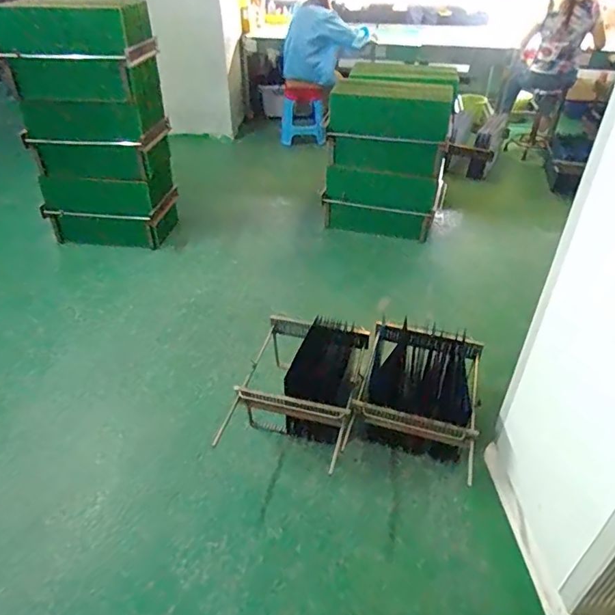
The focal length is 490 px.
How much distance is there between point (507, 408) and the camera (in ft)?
5.34

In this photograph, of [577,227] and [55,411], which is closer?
[577,227]

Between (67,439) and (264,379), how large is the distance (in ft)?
2.77

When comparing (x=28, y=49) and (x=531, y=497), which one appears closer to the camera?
(x=531, y=497)

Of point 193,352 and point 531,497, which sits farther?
point 193,352

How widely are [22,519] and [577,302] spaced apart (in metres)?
1.94

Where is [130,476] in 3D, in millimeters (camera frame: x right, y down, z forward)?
(-657, 624, 1871)

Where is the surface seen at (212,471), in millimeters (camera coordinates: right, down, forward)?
(-344, 594, 1833)

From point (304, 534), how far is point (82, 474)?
2.897ft

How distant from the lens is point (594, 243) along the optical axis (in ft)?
3.83

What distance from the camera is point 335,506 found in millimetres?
1745

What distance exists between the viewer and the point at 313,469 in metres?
1.85

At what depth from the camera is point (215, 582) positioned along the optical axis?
1563 mm

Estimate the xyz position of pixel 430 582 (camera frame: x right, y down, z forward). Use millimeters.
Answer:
(378, 843, 1553)

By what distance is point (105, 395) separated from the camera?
2249mm

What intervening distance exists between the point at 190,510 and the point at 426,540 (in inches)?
31.48

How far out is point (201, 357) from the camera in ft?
7.51

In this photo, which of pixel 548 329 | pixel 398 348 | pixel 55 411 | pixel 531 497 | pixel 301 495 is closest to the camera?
pixel 548 329

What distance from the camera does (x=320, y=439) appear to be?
75.94 inches

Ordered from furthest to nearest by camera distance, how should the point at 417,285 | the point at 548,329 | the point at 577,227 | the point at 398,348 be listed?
the point at 417,285 → the point at 398,348 → the point at 548,329 → the point at 577,227

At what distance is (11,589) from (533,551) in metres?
1.63

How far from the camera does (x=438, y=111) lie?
265.9cm

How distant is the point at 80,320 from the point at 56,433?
2.153ft
